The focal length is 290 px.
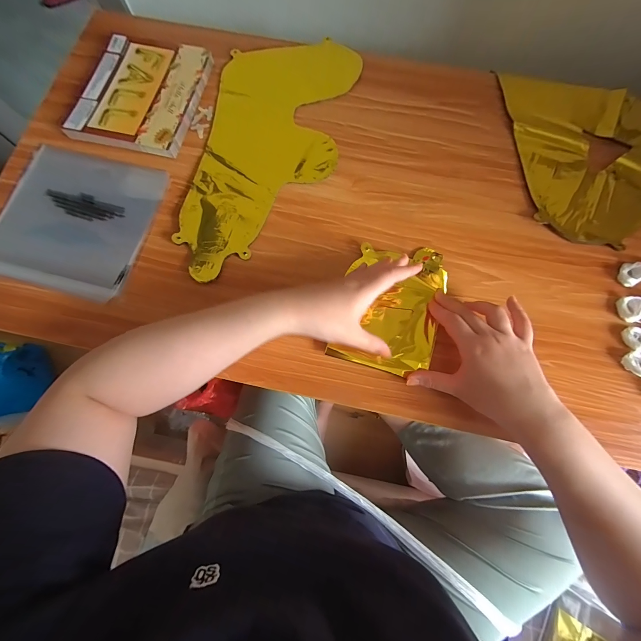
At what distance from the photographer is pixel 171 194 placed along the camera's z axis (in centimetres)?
40.5

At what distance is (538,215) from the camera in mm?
395

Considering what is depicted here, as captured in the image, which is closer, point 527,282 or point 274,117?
point 527,282

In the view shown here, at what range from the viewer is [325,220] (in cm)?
40.0

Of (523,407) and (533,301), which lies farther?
(533,301)

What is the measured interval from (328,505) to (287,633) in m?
0.27

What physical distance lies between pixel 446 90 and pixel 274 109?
266 mm

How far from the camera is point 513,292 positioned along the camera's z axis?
0.38 meters

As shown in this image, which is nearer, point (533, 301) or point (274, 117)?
point (533, 301)

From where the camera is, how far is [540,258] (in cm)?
38.5

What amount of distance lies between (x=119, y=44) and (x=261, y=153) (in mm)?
288

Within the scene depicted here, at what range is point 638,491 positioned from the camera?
0.26 meters

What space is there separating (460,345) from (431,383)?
2.10 inches

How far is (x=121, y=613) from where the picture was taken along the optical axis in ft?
0.60

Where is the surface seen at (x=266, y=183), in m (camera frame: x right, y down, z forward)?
(-0.077, -0.194, 0.409)

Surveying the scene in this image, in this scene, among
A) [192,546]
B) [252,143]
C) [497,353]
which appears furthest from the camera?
[252,143]

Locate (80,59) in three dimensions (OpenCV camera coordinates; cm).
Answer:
(-40.2, -43.8, 48.4)

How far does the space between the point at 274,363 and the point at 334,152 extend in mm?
319

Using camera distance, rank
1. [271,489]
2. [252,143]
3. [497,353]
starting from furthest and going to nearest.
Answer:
[271,489] → [252,143] → [497,353]

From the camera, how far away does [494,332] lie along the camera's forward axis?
31.0cm

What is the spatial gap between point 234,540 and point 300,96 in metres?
0.57

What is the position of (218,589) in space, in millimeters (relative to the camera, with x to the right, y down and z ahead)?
(-74, 194, 208)

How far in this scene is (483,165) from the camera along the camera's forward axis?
0.42m
